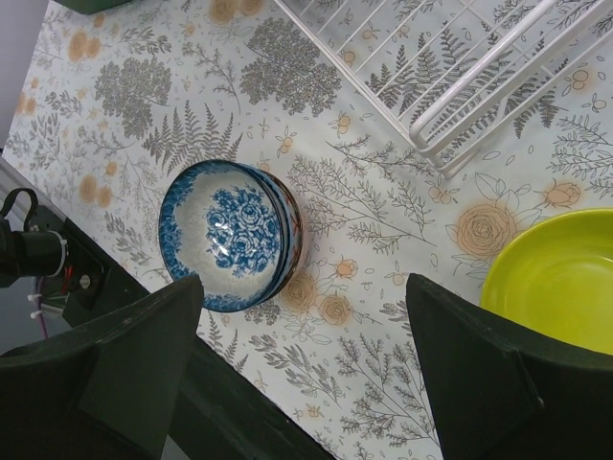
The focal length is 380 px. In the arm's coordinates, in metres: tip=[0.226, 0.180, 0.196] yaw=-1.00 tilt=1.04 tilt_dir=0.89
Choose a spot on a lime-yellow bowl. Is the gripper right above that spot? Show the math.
Lime-yellow bowl: pixel (550, 280)
Going straight down, the gripper lands at: (410, 275)
Offset right in the picture ≈ 0.095 m
Offset up in the picture ≈ -0.002 m
Picture right, in the arm's axes = (cos(yaw), sin(yaw)) = (cos(-1.00), sin(-1.00)) = (0.540, -0.841)
Picture up, in the arm's axes = (-sin(yaw), cos(yaw)) = (0.841, 0.540)
Move = offset right * picture right + offset up * picture up = 0.095 * (0.540, -0.841) + (-0.002) * (0.841, 0.540) = (0.050, -0.081) m
Goal = tip + move = (0.226, 0.180) + (0.050, -0.081) = (0.276, 0.099) m
Distance to move = sqrt(0.050^2 + (-0.081)^2) = 0.095 m
Lined up (within 0.02 m)? 0.095 >= 0.02, so no
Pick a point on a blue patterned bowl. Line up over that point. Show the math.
Blue patterned bowl: pixel (220, 219)
Going straight down, the gripper lands at: (410, 275)
Offset right in the picture ≈ -0.156 m
Offset up in the picture ≈ 0.049 m
Picture right, in the arm's axes = (cos(yaw), sin(yaw)) = (cos(-1.00), sin(-1.00)) = (0.540, -0.841)
Picture up, in the arm's axes = (-sin(yaw), cos(yaw)) = (0.841, 0.540)
Move = offset right * picture right + offset up * picture up = -0.156 * (0.540, -0.841) + 0.049 * (0.841, 0.540) = (-0.043, 0.158) m
Goal = tip + move = (0.226, 0.180) + (-0.043, 0.158) = (0.183, 0.338) m
Distance to move = sqrt((-0.043)^2 + 0.158^2) = 0.164 m
Lined up already (within 0.02 m)? 0.164 >= 0.02, so no
